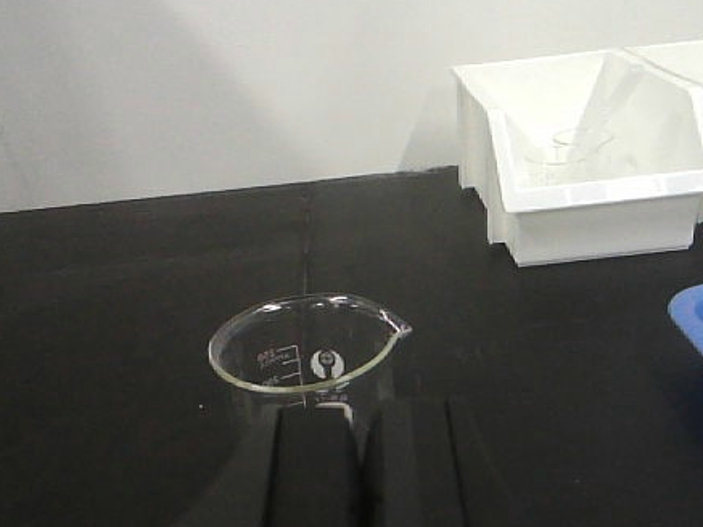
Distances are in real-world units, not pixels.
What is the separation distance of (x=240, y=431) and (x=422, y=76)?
0.472 meters

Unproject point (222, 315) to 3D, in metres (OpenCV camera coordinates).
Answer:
(-0.091, 0.038, 0.570)

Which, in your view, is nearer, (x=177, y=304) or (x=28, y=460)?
(x=28, y=460)

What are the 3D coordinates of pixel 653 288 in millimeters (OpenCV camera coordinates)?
(207, 17, 540)

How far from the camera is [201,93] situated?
0.793 metres

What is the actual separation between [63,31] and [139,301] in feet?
1.044

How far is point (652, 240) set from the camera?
578 mm

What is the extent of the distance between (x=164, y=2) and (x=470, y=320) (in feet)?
1.475

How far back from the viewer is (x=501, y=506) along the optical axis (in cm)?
8.9

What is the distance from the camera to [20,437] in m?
0.460

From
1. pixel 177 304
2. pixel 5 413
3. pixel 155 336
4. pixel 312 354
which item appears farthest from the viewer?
pixel 177 304

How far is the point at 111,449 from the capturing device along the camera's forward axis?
1.441ft

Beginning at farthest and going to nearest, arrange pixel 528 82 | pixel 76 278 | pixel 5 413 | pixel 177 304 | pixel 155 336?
pixel 528 82, pixel 76 278, pixel 177 304, pixel 155 336, pixel 5 413

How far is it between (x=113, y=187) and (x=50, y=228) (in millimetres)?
85

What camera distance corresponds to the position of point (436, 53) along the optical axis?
784 millimetres

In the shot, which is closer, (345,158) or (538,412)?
(538,412)

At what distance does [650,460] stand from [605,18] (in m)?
0.526

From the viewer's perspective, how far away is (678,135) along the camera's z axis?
0.579 m

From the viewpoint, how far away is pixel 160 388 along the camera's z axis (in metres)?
0.492

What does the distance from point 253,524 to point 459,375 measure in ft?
1.286

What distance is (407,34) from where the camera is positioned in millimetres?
776

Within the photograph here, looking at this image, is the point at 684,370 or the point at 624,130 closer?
the point at 684,370

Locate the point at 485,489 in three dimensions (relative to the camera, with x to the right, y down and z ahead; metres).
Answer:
(0.016, 0.026, 0.093)
